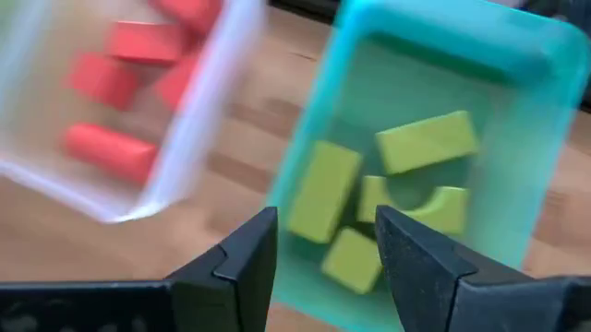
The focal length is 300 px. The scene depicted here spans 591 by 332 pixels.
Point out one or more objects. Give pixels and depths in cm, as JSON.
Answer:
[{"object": "teal tray", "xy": [407, 75], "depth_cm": 22.4}, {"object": "yellow-green blocks", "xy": [420, 139], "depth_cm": 19.4}]

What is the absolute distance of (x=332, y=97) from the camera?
0.738ft

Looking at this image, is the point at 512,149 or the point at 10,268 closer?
the point at 512,149

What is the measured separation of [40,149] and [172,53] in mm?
140

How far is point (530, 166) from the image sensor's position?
0.179 m

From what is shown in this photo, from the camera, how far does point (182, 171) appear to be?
19.6 centimetres

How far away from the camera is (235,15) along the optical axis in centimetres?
18.1

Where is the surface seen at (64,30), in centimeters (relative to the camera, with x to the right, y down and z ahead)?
(-20.5, -11.9, 25.7)

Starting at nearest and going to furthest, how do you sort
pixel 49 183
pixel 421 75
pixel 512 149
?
pixel 49 183
pixel 512 149
pixel 421 75

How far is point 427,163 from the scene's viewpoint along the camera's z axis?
19.4cm

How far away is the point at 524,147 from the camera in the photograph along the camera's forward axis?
0.609 ft

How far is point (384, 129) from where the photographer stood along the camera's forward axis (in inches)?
8.73

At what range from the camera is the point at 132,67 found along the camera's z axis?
240 mm

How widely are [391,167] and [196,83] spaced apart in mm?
130

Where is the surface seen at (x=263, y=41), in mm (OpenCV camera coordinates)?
(-29, -101, 239)

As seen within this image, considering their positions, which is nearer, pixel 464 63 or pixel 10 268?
pixel 464 63

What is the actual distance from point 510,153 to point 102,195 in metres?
0.303

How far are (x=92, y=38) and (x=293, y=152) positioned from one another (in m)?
0.219
